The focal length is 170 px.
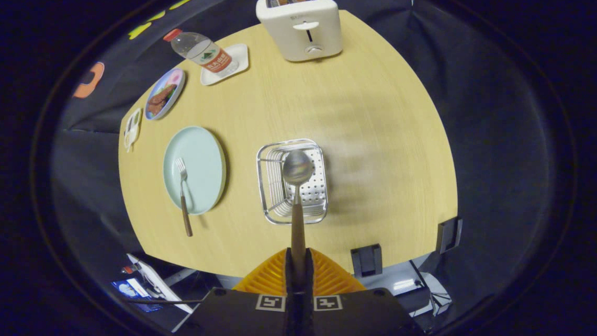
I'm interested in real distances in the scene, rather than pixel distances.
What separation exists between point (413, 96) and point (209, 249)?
24.00 inches

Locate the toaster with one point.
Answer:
(300,25)

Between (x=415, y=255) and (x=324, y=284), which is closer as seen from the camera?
(x=324, y=284)

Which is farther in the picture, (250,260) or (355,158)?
(250,260)

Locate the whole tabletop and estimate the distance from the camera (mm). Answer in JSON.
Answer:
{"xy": [381, 143], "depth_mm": 258}

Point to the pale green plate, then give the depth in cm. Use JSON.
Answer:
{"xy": [203, 153], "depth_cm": 32.0}

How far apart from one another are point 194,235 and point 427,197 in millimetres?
535

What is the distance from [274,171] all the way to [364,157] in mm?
156

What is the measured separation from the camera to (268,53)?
0.303 metres

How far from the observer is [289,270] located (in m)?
0.092

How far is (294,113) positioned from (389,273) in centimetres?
135.4

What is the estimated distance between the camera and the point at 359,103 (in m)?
0.267

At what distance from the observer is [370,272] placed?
24.0 centimetres

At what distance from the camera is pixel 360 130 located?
0.872 ft

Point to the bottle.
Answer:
(203, 51)

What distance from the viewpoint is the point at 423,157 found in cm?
24.2

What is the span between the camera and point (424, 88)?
24.1cm

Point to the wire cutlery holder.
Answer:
[316,189]

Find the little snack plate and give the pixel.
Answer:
(165,93)

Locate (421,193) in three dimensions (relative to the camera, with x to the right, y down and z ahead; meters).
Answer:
(0.221, 0.048, 0.240)

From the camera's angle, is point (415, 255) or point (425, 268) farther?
point (425, 268)

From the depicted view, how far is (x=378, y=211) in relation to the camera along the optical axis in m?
0.254

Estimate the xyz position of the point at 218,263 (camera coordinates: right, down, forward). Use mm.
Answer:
(-206, 273, 323)
